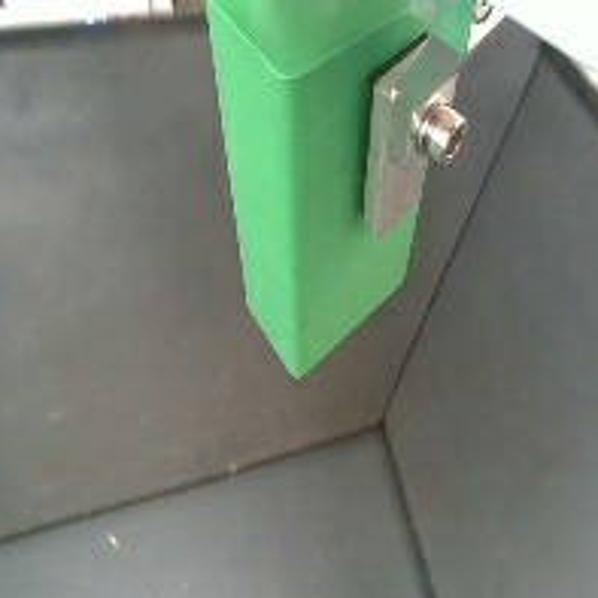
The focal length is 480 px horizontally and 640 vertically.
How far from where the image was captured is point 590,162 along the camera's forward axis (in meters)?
0.281

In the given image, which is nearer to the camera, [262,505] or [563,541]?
[563,541]

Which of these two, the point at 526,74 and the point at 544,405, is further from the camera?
the point at 526,74

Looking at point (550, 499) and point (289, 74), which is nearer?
point (289, 74)

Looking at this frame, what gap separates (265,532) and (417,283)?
0.158 meters

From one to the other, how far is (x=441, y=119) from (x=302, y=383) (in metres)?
0.210

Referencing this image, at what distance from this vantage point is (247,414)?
0.314 meters

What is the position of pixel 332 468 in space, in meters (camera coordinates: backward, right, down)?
(-0.329, 0.023, 0.087)

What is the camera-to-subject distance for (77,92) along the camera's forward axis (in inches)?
10.51

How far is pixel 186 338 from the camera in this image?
11.74 inches

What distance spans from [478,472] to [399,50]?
219 mm

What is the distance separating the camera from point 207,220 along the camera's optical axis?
0.952 ft

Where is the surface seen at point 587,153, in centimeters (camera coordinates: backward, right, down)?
(-28.4, 18.1, -6.8)

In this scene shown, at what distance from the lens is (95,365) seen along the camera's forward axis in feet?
0.950

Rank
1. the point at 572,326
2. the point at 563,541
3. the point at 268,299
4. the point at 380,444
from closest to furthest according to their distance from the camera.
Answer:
the point at 268,299, the point at 563,541, the point at 572,326, the point at 380,444

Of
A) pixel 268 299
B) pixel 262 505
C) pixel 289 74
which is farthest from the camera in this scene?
pixel 262 505

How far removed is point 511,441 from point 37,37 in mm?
317

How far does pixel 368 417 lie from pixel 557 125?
195mm

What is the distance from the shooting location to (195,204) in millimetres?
288

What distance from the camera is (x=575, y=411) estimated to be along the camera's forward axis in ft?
0.841

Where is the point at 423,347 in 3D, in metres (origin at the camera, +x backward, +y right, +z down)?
(-0.329, 0.087, 0.025)

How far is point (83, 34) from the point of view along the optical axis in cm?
26.4

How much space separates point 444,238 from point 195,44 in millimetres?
186
